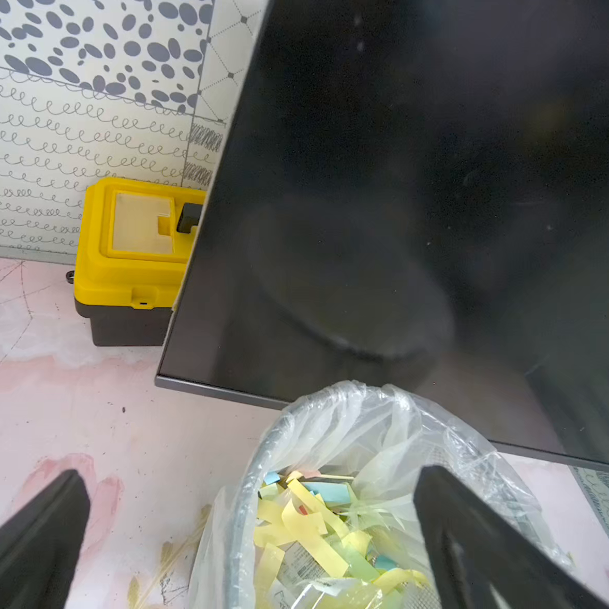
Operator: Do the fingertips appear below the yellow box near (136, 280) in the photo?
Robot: Yes.
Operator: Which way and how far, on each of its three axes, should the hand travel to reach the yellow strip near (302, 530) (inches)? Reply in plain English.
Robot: Using the gripper's own axes, the move from the fingertips to the yellow strip near (302, 530) is 1.9 inches right, 10.2 inches down and 5.6 inches forward.
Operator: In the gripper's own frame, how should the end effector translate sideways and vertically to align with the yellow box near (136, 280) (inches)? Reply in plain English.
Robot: The alignment correction needed for the yellow box near (136, 280) in the gripper's own frame is 5.2 inches left and 3.2 inches down.
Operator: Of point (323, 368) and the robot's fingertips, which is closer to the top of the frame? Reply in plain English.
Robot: Point (323, 368) is closer to the top edge than the robot's fingertips.
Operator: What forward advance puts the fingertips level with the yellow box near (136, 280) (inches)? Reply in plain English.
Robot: Along where the gripper points, the separation between its tips and the yellow box near (136, 280) is 11.8 inches.
